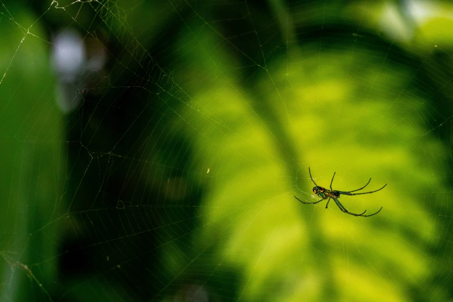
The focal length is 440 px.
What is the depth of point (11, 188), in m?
0.078
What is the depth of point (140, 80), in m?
0.083
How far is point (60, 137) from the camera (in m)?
0.080
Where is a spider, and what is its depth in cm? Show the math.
Position in the image: (336, 195)
Endpoints: (294, 196), (381, 207)
Span in pixels = √((381 − 294)² + (207 − 196)²) = 88 px
Actual span ≈ 2.4 cm
Distance = focal length × actual span / span in pixels = 440 × 2.4 / 88 = 12.0 cm
